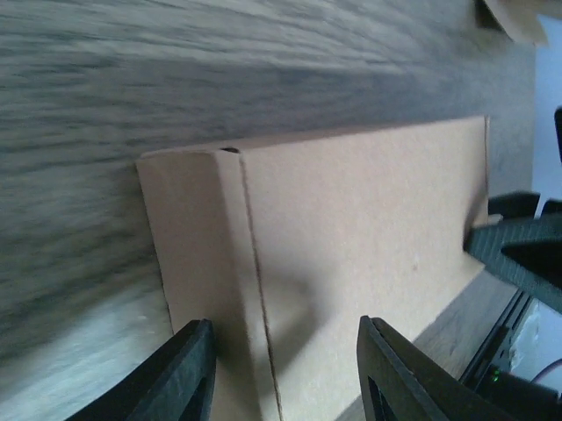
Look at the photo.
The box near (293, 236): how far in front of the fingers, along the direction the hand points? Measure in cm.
roughly 0.9 cm
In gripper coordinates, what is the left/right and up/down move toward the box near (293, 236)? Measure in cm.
right: 0.2 cm / up: 2.7 cm
